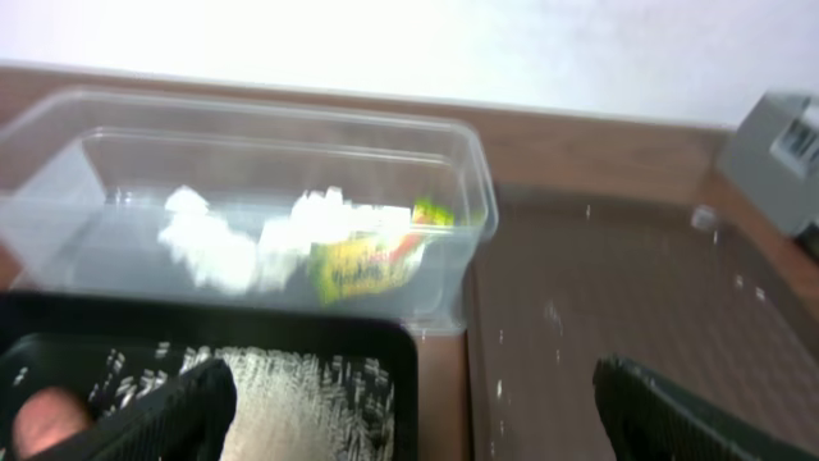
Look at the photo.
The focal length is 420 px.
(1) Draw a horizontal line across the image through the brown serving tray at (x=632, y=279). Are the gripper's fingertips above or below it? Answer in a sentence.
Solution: In the image, the gripper's fingertips are below the brown serving tray at (x=632, y=279).
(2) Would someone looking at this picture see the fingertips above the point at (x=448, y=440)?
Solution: Yes.
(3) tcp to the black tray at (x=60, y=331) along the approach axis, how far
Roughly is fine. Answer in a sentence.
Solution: Ignoring sideways offset, the black tray at (x=60, y=331) is ahead of the fingertips along the gripper's axis by 14 cm.
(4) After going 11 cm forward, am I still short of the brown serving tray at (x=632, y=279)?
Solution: yes
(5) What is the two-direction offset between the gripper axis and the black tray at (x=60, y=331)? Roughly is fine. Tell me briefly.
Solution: Move 23 cm left and 11 cm down.
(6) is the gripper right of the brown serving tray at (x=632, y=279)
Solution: no
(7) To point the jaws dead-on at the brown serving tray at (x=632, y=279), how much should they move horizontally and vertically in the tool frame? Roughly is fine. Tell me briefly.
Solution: Go 20 cm right and 13 cm down.
